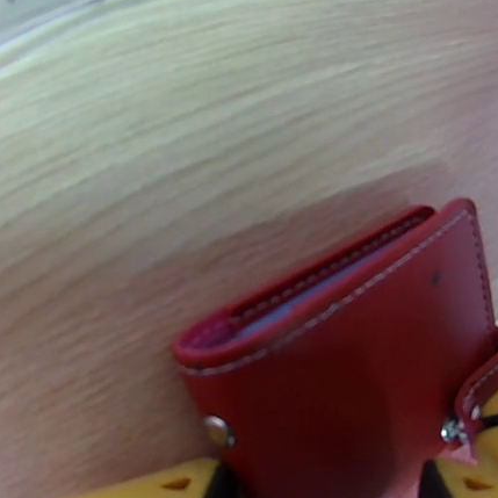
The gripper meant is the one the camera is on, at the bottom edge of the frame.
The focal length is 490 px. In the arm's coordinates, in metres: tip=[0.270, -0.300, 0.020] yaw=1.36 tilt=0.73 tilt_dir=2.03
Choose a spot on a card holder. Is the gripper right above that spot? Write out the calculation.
Card holder: at (351, 366)
Spot straight below the gripper: (329, 479)
Gap right in the picture ≈ 0.003 m
Gap up in the picture ≈ 0.025 m
Picture right, in the arm's axes = (cos(yaw), sin(yaw)) = (cos(1.36), sin(1.36)) = (0.209, 0.978)
Picture up, in the arm's axes = (-sin(yaw), cos(yaw)) = (-0.978, 0.209)
Move = gap right × picture right + gap up × picture up = 0.003 × (0.209, 0.978) + 0.025 × (-0.978, 0.209) = (-0.024, 0.008) m
Goal = tip + move = (0.270, -0.300) + (-0.024, 0.008) = (0.246, -0.292) m
Distance to move = √((-0.024)² + 0.008²) = 0.025 m
Lined up (within 0.02 m)? 0.025 ≥ 0.02, so no
